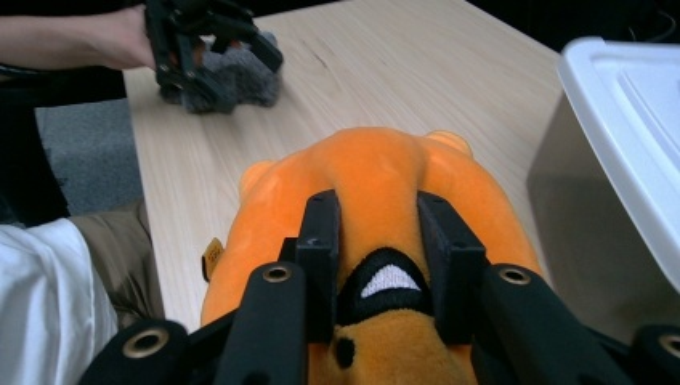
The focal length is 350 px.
point x=384, y=318 depth value ... 7.4 cm
the orange plush toy @ x=377, y=175 to point x=167, y=44 dist ... 31.3 cm
point x=34, y=336 depth ... 29.7 cm
the orange plush toy @ x=377, y=175 z-depth ... 10.2 cm
